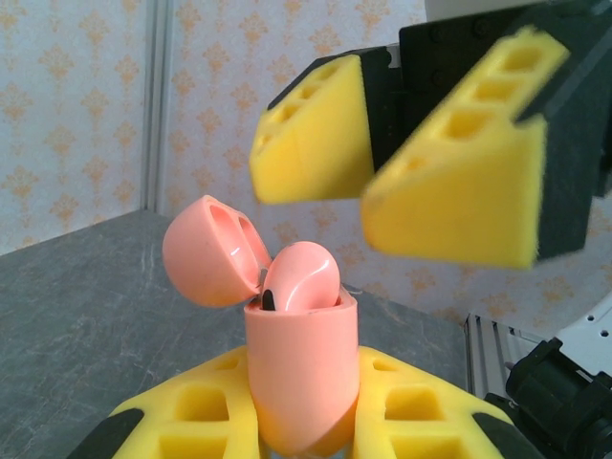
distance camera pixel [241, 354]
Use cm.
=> 8.2 centimetres
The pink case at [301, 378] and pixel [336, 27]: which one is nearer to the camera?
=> the pink case at [301, 378]
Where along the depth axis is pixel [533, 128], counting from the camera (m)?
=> 0.069 metres
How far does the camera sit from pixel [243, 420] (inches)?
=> 2.3 inches
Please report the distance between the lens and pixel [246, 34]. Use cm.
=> 69.6 centimetres
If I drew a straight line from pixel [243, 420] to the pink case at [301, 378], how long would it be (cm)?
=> 1.1 centimetres
